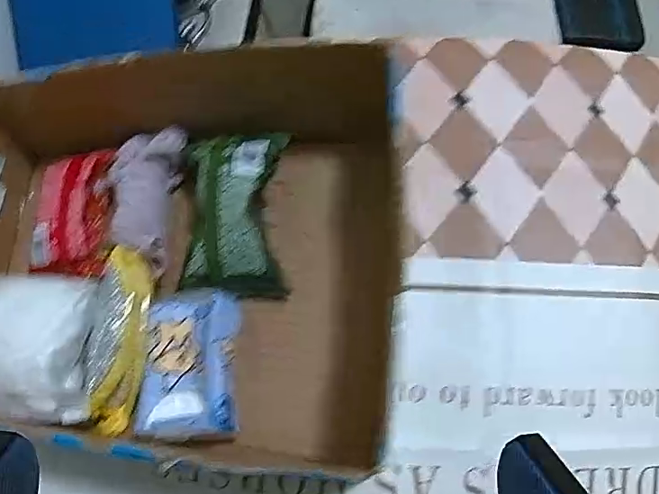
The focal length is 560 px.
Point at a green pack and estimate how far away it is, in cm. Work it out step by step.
Position in the image: (227, 254)
Endpoints: (234, 293), (235, 136)
Apparent size = √((235 − 234)² + (293 − 136)²) = 157 px
Actual size ≈ 11.0 cm
Distance from the camera = focal length × actual size ÷ apparent size = 560 × 11.0 ÷ 157 = 39.2 cm
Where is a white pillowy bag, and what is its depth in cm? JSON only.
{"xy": [22, 367], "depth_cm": 35.2}
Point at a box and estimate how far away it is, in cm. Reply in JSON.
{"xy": [312, 355], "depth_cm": 37.1}
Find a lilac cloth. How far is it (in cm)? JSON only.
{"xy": [147, 164], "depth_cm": 40.8}
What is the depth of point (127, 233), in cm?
39.2
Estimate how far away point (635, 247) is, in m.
0.349
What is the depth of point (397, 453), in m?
0.347
